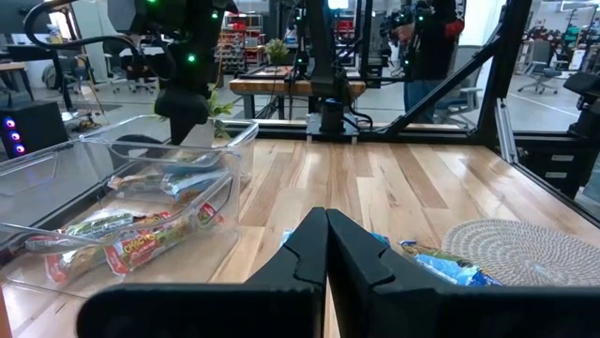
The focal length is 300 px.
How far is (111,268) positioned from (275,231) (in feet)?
0.616

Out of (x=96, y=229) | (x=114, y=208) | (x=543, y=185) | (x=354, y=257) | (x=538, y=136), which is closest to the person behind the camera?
(x=354, y=257)

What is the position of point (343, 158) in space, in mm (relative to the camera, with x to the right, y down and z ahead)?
(87, -29, 645)

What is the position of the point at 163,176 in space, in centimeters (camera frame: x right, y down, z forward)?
(-22.9, 0.8, 49.8)

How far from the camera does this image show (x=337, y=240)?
0.082 meters

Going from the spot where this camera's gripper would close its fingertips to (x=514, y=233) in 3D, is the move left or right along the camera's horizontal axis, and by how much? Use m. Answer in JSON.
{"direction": "right", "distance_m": 0.266}

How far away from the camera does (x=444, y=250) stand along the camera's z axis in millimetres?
361

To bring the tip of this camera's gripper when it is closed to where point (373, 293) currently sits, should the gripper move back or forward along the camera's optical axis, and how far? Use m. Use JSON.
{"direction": "back", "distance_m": 0.052}

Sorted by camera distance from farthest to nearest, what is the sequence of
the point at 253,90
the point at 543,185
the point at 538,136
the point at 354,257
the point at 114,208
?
the point at 253,90 → the point at 538,136 → the point at 543,185 → the point at 114,208 → the point at 354,257

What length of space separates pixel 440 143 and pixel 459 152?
67mm

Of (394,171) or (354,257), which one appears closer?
(354,257)

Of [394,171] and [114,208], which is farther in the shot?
[394,171]

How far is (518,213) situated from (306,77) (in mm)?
1579

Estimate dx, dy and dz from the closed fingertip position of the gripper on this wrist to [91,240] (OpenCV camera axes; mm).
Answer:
(-237, 55, 214)

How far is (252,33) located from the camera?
4008 millimetres

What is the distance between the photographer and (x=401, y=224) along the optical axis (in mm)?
416

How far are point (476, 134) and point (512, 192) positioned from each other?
0.260m

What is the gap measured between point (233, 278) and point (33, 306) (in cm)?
19.0

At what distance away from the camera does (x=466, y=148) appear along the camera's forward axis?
70.8 cm

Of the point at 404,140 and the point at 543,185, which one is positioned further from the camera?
the point at 404,140

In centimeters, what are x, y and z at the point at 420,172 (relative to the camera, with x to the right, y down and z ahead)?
(22.5, 0.1, 57.9)

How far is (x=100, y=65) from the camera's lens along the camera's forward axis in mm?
4274

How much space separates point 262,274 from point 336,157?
23.54 inches

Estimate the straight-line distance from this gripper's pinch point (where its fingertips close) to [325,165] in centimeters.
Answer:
50.0

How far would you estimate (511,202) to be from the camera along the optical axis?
47.2 cm

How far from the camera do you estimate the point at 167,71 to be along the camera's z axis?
1.280 feet

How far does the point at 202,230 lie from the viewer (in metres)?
0.352
